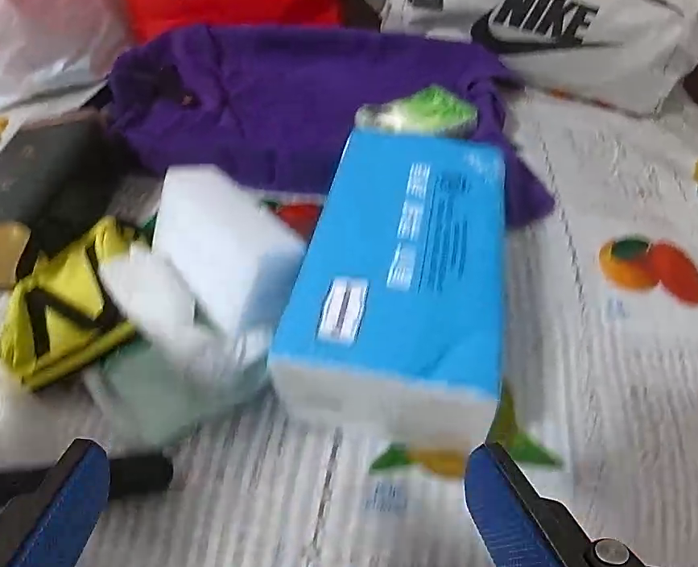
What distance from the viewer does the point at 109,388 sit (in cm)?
21.5

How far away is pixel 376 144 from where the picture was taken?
25.8cm

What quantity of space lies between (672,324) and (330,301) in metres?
0.208

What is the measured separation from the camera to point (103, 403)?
0.215m

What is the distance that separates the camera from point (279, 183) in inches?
12.45

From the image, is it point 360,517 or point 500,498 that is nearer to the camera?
point 500,498

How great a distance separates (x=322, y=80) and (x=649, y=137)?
305mm

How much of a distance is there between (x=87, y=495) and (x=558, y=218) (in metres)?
0.302

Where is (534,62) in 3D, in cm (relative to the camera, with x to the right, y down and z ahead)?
(17.3, -20.0, 39.7)

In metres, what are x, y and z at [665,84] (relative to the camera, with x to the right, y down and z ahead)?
(0.314, -0.195, 0.385)

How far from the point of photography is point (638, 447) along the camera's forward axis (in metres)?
0.200

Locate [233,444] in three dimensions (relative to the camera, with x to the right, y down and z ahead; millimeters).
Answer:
(-50, 72, 208)

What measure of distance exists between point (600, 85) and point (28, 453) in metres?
0.520

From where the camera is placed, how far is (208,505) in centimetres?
18.9

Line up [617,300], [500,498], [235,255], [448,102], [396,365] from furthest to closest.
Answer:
1. [448,102]
2. [617,300]
3. [235,255]
4. [396,365]
5. [500,498]

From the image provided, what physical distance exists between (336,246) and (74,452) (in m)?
0.140

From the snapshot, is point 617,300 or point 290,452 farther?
point 617,300

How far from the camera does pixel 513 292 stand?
10.39 inches

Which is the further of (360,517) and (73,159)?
(73,159)

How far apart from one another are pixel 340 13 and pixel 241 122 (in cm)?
18.4

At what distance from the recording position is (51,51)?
0.411 m

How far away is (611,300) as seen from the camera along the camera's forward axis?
259 mm

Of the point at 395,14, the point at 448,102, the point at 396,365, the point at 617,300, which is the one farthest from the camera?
the point at 395,14
